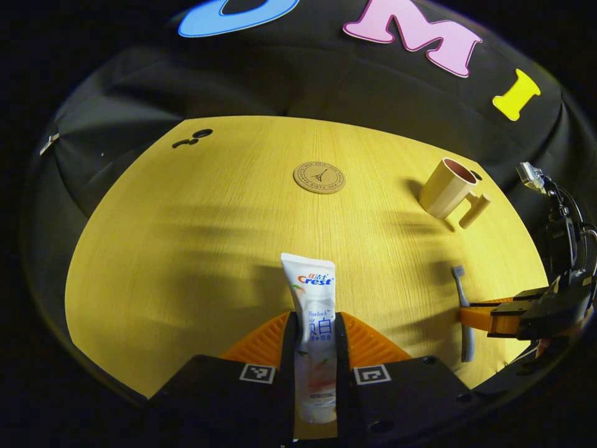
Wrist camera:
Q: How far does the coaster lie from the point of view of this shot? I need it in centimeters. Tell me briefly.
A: Approximately 33.8 cm.
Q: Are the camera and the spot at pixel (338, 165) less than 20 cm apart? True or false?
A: false
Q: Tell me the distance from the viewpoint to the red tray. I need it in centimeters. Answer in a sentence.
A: I don't see any red tray in this image.
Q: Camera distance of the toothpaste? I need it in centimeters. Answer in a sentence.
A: The depth is 11.7 cm.
